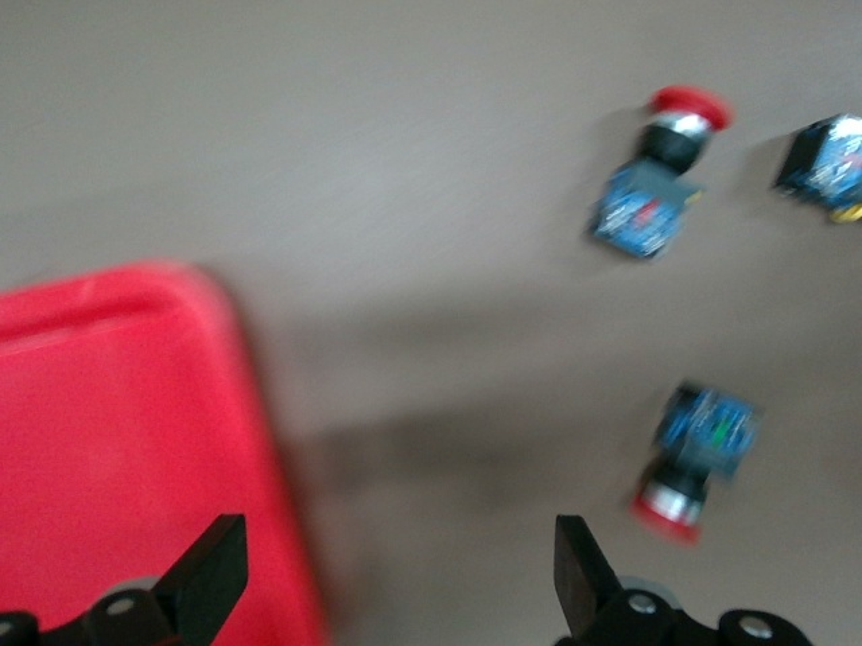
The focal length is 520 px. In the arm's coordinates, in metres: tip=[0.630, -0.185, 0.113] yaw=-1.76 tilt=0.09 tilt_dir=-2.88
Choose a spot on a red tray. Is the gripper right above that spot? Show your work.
Red tray: pixel (136, 436)
Spot straight below the gripper: (407, 408)
Gap right in the image ≈ -0.143 m
Gap up in the image ≈ -0.009 m
Image right, in the arm's axes = (cos(yaw), sin(yaw)) = (cos(-1.76), sin(-1.76)) = (-0.188, -0.982)
Image up, in the arm's axes = (-sin(yaw), cos(yaw)) = (0.982, -0.188)
Move = gap right × image right + gap up × image up = -0.143 × (-0.188, -0.982) + (-0.009) × (0.982, -0.188) = (0.018, 0.142) m
Goal = tip + move = (0.630, -0.185) + (0.018, 0.142) = (0.648, -0.043) m
Length of the move = √(0.018² + 0.142²) = 0.143 m
Lined up (within 0.02 m)? 0.143 ≥ 0.02, so no
